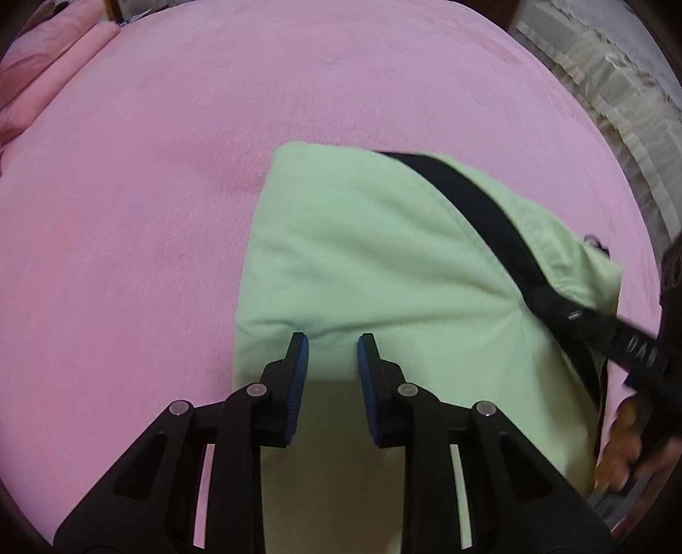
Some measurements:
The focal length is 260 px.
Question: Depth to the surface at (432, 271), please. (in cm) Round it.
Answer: Its depth is about 15 centimeters.

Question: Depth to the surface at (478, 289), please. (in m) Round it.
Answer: Estimated at 0.15 meters.

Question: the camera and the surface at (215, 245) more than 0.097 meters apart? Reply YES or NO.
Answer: YES

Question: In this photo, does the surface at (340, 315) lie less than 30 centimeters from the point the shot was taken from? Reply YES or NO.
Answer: YES

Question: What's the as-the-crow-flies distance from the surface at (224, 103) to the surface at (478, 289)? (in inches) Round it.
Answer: It's about 10 inches.

